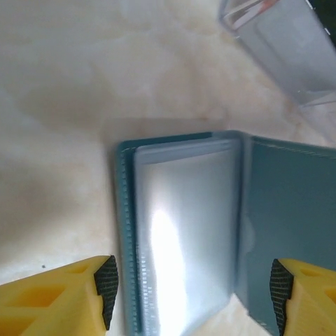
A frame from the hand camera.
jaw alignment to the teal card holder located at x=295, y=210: 4.4 centimeters right, 0.3 centimeters up
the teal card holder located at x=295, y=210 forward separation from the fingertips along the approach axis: 3.2 centimeters
